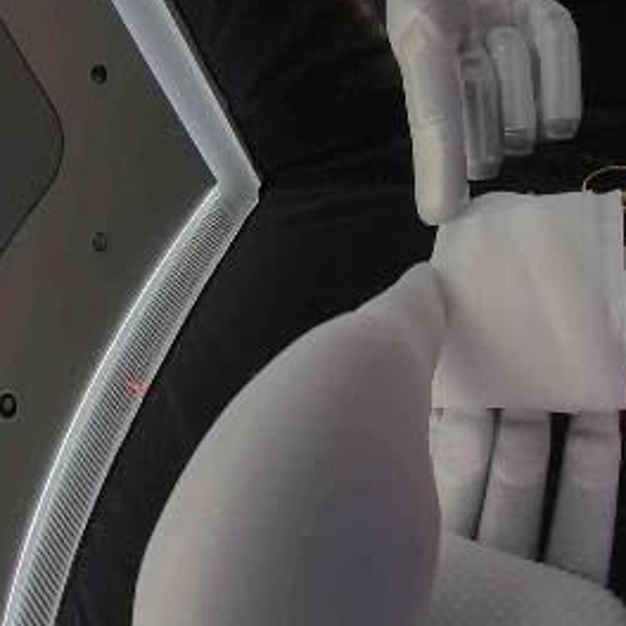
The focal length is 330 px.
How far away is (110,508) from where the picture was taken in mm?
1166

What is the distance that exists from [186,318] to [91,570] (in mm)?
1034

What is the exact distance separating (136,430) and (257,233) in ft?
3.070

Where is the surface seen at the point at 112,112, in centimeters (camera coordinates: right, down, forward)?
(-86.0, -69.6, 116.7)

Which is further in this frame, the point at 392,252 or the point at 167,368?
the point at 167,368

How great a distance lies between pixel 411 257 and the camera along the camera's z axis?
900 mm

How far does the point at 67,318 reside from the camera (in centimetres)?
112.2

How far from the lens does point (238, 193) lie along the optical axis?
5.526 feet

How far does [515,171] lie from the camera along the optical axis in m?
0.810

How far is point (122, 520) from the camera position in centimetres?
108.0

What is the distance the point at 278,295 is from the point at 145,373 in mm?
726

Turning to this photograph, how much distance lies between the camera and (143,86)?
4.086 feet

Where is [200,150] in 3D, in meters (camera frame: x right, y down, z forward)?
(-0.562, -0.646, 1.500)

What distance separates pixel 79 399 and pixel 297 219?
3.706 feet

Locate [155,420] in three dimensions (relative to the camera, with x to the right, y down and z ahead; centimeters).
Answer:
(-68.4, 34.9, 126.8)

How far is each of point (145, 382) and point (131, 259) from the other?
448 millimetres

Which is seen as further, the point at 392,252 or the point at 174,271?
the point at 174,271

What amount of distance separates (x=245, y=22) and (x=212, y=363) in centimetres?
114.1

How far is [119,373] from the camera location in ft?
4.234

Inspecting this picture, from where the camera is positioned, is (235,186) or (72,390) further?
(235,186)

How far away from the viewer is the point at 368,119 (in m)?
1.201
